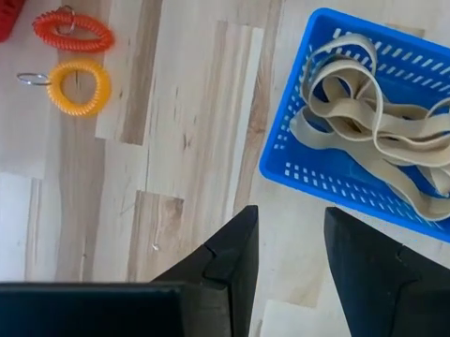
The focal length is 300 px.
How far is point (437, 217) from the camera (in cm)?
21.0
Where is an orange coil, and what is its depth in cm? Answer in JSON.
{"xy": [58, 18], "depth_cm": 24.9}
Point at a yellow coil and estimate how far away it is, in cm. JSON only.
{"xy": [87, 109], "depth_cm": 25.9}
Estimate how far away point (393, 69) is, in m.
0.224
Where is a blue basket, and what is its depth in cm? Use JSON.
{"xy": [425, 70], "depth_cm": 21.1}
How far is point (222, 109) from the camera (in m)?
0.256
